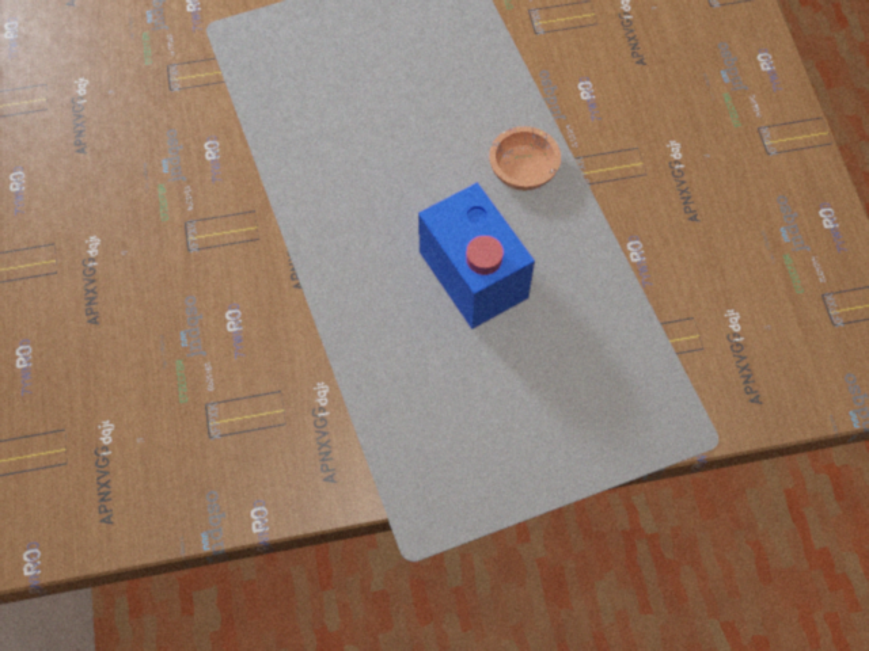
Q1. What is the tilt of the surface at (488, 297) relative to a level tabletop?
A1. roughly 90 degrees

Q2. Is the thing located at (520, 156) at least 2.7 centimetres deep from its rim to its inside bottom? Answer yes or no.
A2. no

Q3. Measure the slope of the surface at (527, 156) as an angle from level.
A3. roughly 0 degrees

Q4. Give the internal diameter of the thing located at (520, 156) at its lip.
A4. roughly 4.6 centimetres

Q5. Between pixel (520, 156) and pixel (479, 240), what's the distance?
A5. roughly 13.9 centimetres

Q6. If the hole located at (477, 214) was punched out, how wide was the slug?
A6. roughly 1.5 centimetres

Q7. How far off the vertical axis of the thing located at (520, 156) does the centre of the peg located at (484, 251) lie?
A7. roughly 12.2 centimetres

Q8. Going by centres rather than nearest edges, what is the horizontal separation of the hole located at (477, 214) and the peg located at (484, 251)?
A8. roughly 3.7 centimetres

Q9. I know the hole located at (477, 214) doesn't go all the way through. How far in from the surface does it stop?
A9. roughly 0.4 centimetres

